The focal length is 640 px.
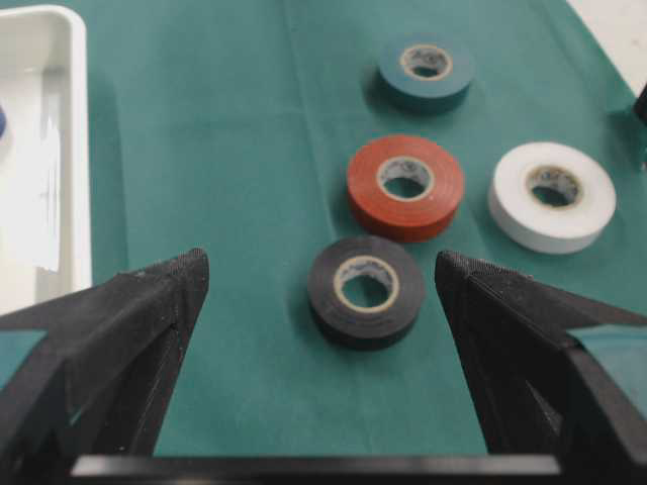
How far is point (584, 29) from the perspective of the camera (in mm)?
520

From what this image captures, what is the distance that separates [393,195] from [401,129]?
2.98 inches

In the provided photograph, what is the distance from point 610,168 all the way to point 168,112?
31.1cm

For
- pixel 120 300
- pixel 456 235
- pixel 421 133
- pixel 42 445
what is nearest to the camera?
pixel 42 445

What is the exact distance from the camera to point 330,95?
1.549 feet

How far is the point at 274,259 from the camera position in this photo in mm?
395

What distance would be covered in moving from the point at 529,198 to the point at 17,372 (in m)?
0.363

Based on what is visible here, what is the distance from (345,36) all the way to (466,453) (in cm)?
32.7

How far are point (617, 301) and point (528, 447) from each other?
296 mm

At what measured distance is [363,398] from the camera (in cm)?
34.8

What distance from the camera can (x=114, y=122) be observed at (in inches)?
17.82

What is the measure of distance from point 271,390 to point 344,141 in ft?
0.607

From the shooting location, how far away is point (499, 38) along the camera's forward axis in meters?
0.512

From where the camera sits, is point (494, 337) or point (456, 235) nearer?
point (494, 337)

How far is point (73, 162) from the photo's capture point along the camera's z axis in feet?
1.243

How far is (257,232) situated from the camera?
40.5 cm

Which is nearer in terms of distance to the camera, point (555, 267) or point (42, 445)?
point (42, 445)

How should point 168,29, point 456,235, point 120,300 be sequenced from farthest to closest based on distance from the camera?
point 168,29 → point 456,235 → point 120,300

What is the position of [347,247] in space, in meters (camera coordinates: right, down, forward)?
(0.020, 0.006, 0.379)

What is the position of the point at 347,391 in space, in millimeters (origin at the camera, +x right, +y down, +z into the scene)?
(18, 84, 350)

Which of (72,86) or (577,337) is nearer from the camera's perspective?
(577,337)

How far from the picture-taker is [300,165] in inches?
17.15

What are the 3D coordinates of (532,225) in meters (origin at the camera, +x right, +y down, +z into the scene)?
(0.133, -0.007, 0.392)
